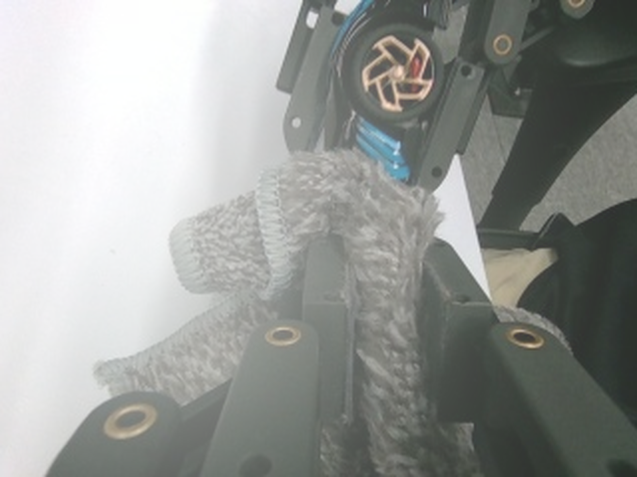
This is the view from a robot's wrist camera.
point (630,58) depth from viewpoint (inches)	11
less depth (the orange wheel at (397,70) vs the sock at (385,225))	sock
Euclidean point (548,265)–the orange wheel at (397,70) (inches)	12
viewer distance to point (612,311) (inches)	11
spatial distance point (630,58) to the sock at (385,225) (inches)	12
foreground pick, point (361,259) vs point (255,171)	point (361,259)
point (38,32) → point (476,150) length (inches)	42
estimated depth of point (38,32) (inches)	10
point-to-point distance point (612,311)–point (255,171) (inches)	10
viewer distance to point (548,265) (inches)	14
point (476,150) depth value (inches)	45
